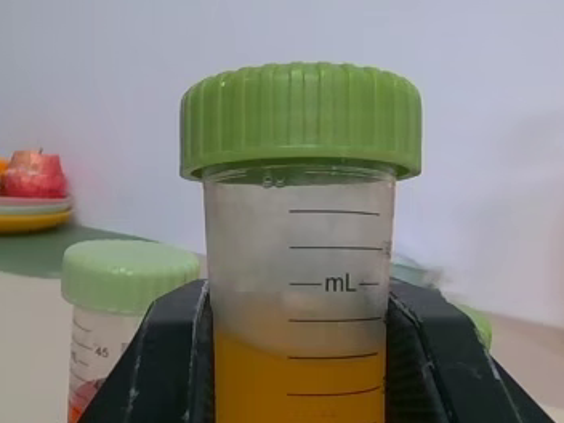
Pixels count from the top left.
[request] Taking depth into account, what's the distance between the spot at (178, 253) and the green-capped yellow tube near (300, 412)? No need to be exact. Reply in plain English.
[reply] Taking depth into account, the spot at (178, 253) and the green-capped yellow tube near (300, 412) are 8 cm apart.
[request] Which of the spot at (351, 292) and the spot at (124, 295) is at the greater distance from the camera? Reply in plain English.
[reply] Of the spot at (351, 292) and the spot at (124, 295), the one farther from the camera is the spot at (124, 295).
[request] Could you work out the distance between the spot at (221, 96) and the spot at (245, 338)? No need to be exact. Reply in plain English.
[reply] The Euclidean distance from the spot at (221, 96) to the spot at (245, 338) measures 3 cm.
[request] Work out how far the green-capped yellow tube near (300, 412) is from the camera's viewpoint. No need to be exact. Reply in plain English.
[reply] The distance between the lens and the green-capped yellow tube near (300, 412) is 8 cm.
[request] What's the distance from my viewpoint to the spot at (191, 172)? No need to be exact. Reply in plain English.
[reply] The distance between the lens and the spot at (191, 172) is 9 cm.
[request] How far back from the lens is the spot at (215, 252)? No need to be exact. Reply in plain English.
[reply] The range from the camera to the spot at (215, 252) is 9 cm.
[request] Give the depth of the spot at (178, 253) relative to the camera. No need to be exact. Reply in plain English.
[reply] The spot at (178, 253) lies at roughly 15 cm from the camera.
[request] How far back from the lens is the spot at (245, 338)? No need to be exact. Reply in plain English.
[reply] The spot at (245, 338) sits 8 cm from the camera.
